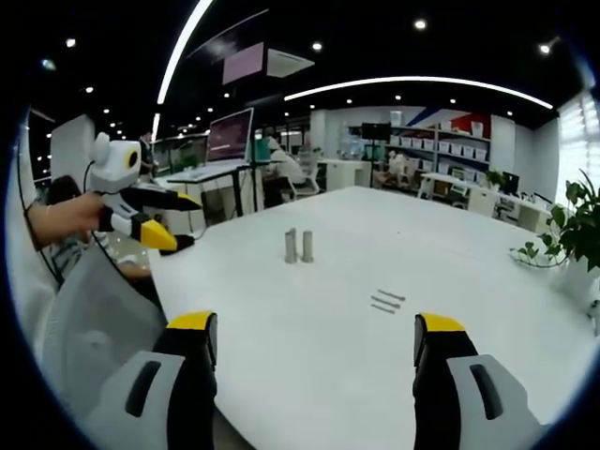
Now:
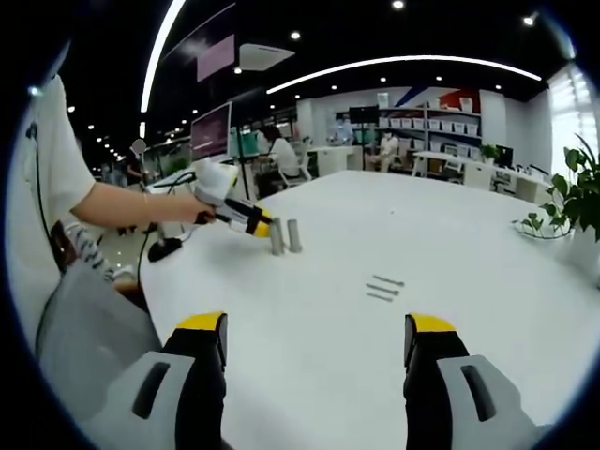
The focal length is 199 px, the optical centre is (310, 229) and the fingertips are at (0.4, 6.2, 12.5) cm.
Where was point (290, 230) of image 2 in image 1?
[304, 241]
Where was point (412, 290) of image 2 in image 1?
[413, 304]
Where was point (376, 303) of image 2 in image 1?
[380, 315]
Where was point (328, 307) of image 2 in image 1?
[336, 315]
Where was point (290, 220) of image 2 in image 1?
[305, 232]
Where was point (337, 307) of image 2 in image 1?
[344, 316]
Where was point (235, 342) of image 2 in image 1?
[240, 341]
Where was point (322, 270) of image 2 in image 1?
[331, 281]
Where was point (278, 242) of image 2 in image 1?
[292, 251]
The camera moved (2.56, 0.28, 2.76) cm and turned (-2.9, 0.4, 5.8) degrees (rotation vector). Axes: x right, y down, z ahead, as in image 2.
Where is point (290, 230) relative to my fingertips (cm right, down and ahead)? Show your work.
Same point in image 1: (304, 241)
Lens distortion: too large to triangulate
Depth: about 37.3 cm
Right of the camera = (x - centre x) * depth / focal length = (290 - 310) * 37.3 / 199 = -3.7 cm
Down from the camera = (y - centre y) * depth / focal length = (230 - 229) * 37.3 / 199 = 0.2 cm
Offset = (right, down, depth) - fingertips = (-3.7, 0.2, 37.3) - (0.4, 6.2, 12.5) = (-4.1, -6.0, 24.8) cm
Between the fingers? no
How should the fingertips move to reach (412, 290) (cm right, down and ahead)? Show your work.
Same point in image 1: (413, 304)
Lens distortion: too large to triangulate
Depth: about 25.9 cm
Right of the camera: about 15.4 cm
Down from the camera: about 9.1 cm
Offset = (right, down, depth) - fingertips = (15.4, 9.1, 25.9) - (0.4, 6.2, 12.5) = (15.0, 2.9, 13.4) cm
Between the fingers? no
